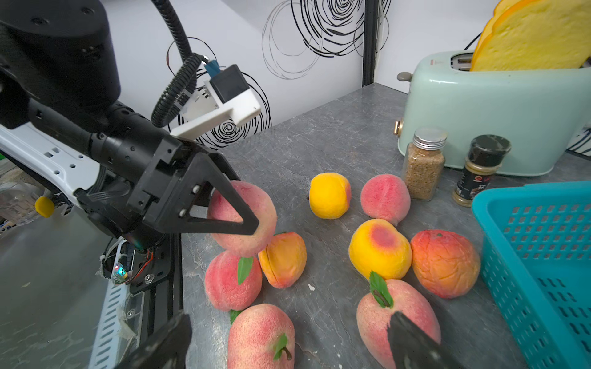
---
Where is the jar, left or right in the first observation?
right
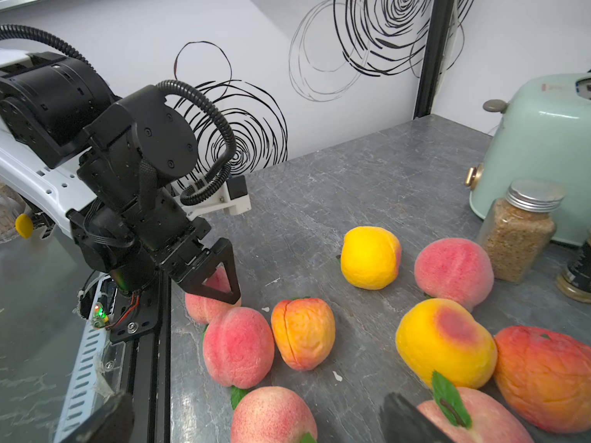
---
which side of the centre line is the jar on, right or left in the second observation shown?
right
